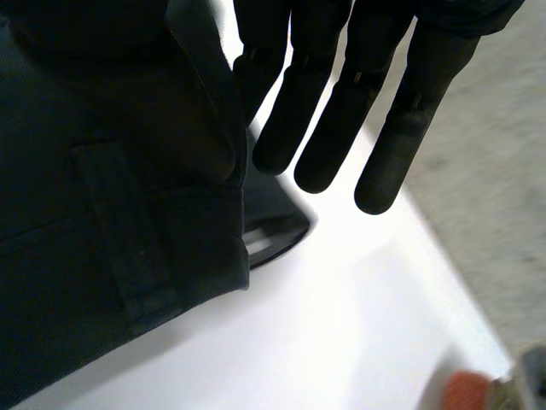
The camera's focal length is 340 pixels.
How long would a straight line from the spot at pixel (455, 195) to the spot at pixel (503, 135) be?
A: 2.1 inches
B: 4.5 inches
B
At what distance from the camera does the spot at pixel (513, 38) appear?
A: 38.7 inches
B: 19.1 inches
B
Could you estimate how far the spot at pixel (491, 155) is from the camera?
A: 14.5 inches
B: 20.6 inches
B
